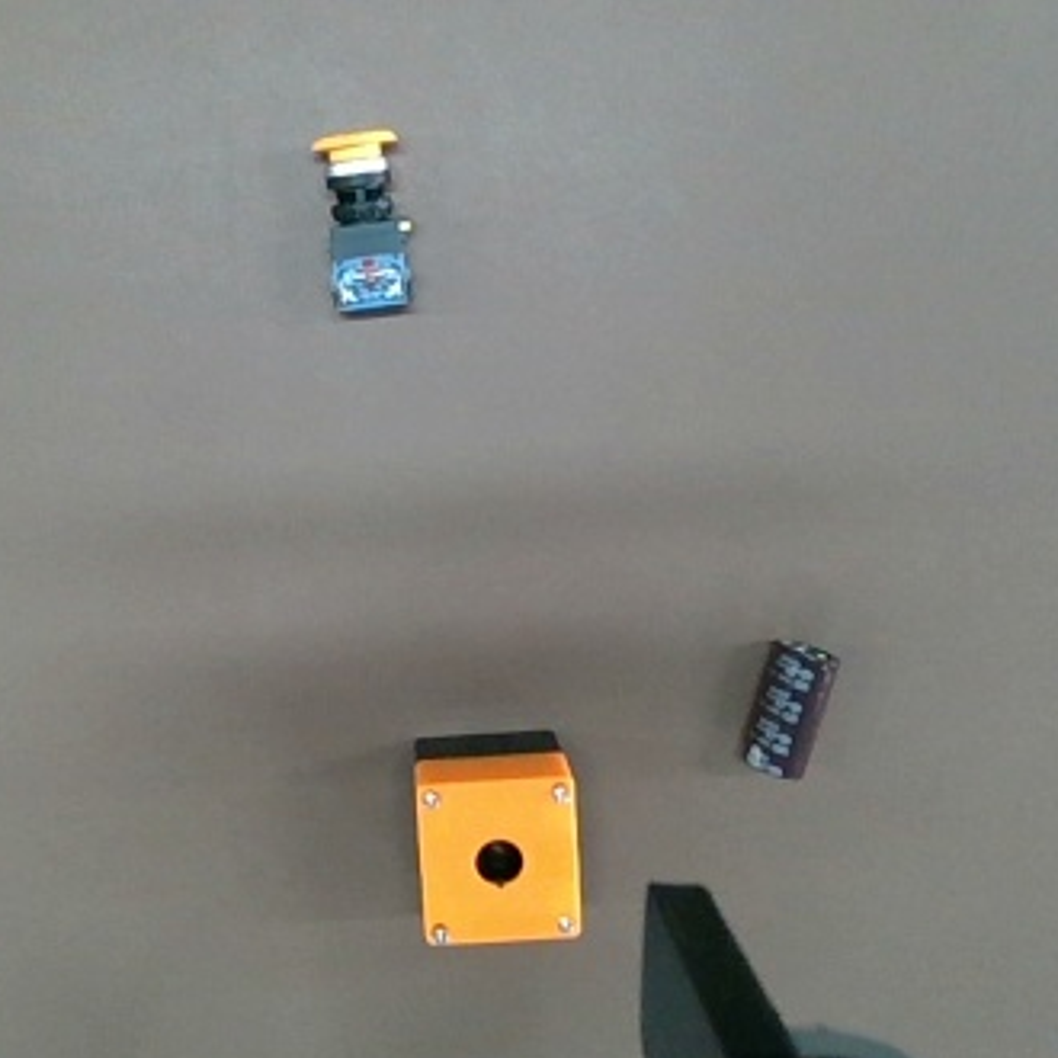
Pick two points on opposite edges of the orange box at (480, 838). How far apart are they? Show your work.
Real span: about 7.1 cm
Opposite edges: (419, 841), (576, 835)
Span in pixels = sqrt((576 - 419)^2 + (841 - 835)^2) = 157 px
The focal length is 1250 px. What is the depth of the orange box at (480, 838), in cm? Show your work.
Distance = focal length * real span / span in pixels = 1250 * 7.1 / 157 = 56.5 cm
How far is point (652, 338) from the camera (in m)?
0.589
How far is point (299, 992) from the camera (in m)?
0.640
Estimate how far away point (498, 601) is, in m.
0.609
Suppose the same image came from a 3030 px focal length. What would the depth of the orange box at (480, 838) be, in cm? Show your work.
Distance = focal length * real span / span in pixels = 3030 * 7.1 / 157 = 137.0 cm
